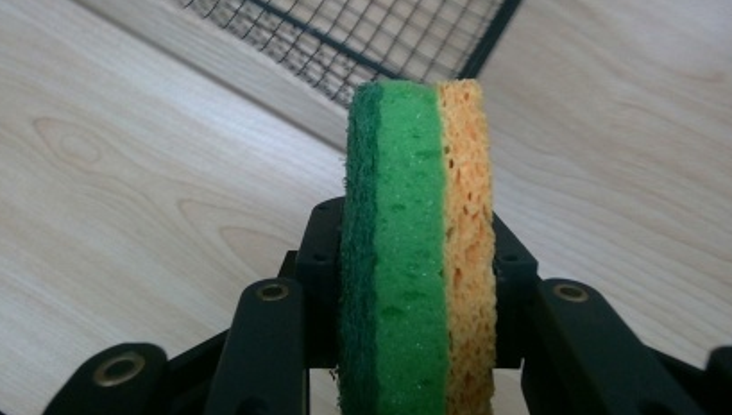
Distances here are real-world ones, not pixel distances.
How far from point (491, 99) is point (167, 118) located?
0.186 metres

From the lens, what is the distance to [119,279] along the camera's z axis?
0.208 m

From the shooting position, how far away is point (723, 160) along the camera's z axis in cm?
21.8

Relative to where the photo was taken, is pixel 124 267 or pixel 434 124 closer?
pixel 434 124

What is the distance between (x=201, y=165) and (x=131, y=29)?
0.096m

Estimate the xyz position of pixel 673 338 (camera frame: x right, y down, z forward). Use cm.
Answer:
(16.3, 7.0, 20.5)

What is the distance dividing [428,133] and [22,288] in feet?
0.799

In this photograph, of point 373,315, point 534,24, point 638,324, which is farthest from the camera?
point 534,24

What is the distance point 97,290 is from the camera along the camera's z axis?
8.15 inches

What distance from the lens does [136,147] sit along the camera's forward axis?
8.62 inches

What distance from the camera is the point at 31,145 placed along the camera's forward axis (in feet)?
0.719

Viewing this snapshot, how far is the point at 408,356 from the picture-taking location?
0.064m

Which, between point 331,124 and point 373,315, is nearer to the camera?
point 373,315

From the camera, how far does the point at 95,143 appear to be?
21.9 centimetres

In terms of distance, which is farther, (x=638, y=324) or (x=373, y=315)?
(x=638, y=324)

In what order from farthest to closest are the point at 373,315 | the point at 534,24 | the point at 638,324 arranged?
the point at 534,24, the point at 638,324, the point at 373,315

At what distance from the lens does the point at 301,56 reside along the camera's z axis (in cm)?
22.6

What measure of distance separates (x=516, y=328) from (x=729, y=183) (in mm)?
226

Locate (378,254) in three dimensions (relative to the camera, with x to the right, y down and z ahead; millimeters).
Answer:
(2, 8, 67)

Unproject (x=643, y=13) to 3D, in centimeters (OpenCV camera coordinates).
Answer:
(16.7, -11.7, 23.1)

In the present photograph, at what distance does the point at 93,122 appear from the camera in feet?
0.726

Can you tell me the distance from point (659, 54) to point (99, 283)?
0.343 m

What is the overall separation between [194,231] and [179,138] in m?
0.054
